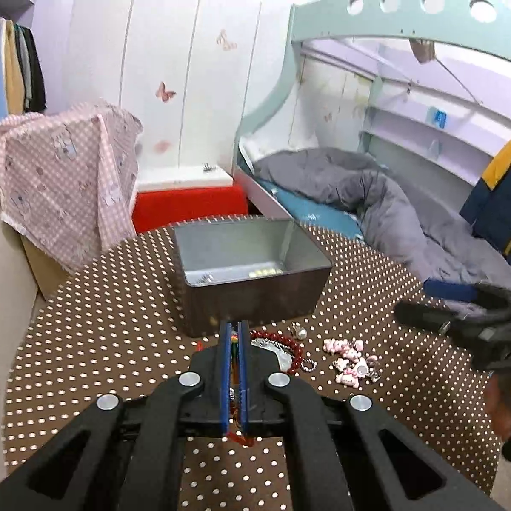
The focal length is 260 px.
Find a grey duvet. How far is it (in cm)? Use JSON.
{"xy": [408, 225], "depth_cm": 79.7}
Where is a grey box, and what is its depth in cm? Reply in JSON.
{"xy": [283, 260], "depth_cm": 33.6}
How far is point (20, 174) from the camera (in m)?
0.678
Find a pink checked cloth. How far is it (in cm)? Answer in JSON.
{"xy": [63, 173], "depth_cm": 74.9}
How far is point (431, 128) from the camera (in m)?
1.243
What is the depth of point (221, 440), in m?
0.163
